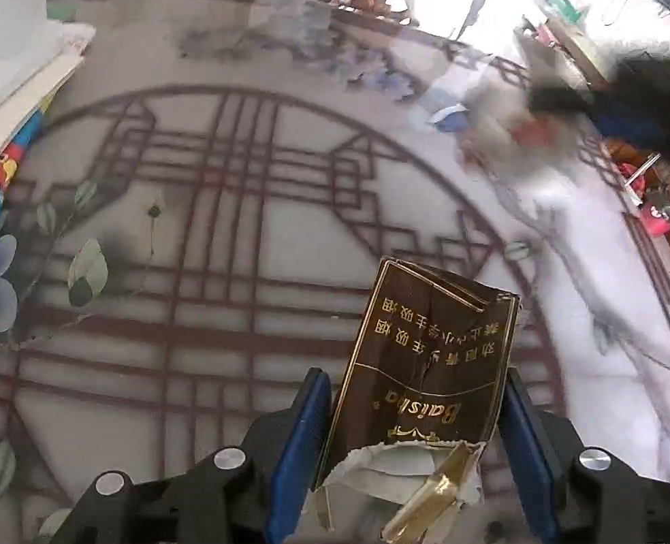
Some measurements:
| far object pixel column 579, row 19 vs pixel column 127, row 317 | Pixel column 579, row 19. |
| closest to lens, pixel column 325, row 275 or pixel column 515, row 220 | Pixel column 325, row 275. |
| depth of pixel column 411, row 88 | 39.1 cm. |
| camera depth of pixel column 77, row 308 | 19.3 cm. |
